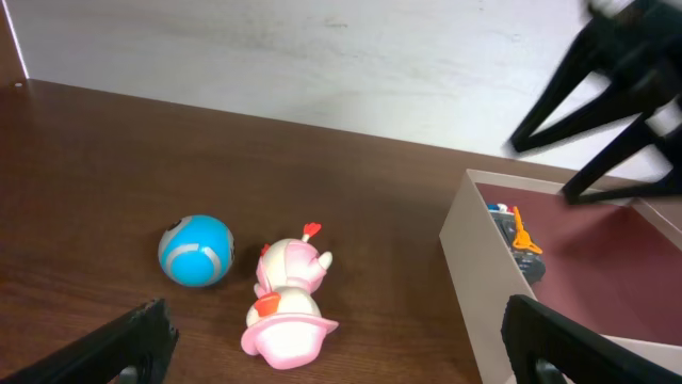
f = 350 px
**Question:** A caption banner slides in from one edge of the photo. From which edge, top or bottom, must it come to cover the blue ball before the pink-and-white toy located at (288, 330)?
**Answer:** top

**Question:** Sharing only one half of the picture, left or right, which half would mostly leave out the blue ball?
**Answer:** right

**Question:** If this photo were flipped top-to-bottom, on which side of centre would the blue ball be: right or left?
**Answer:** left

